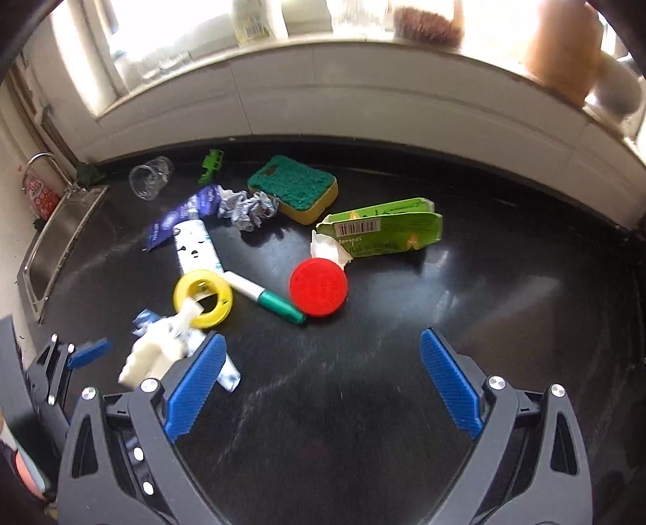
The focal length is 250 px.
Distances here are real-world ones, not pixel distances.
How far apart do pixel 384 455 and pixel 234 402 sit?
0.137m

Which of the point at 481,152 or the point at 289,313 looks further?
the point at 481,152

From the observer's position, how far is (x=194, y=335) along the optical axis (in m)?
0.198

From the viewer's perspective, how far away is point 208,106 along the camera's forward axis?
284 millimetres

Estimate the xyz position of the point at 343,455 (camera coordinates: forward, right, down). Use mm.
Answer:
(157, 16, 153)

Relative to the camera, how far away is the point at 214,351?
10.0 centimetres

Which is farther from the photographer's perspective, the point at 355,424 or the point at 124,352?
the point at 124,352

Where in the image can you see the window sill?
(363, 38)

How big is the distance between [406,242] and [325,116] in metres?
0.185

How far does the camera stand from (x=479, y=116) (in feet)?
0.644

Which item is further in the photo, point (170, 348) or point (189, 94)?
point (189, 94)

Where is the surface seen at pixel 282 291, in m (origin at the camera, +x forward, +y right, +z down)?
(0.237, -0.040, 0.024)

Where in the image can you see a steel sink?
(61, 242)

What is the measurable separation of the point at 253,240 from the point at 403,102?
0.759ft

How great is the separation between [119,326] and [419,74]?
18.06 inches

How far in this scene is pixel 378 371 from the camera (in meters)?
0.190

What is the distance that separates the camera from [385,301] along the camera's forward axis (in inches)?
8.69

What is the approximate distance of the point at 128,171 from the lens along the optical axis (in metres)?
0.438

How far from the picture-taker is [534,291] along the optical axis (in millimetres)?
201

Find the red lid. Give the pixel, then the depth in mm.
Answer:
[319, 287], 206 mm
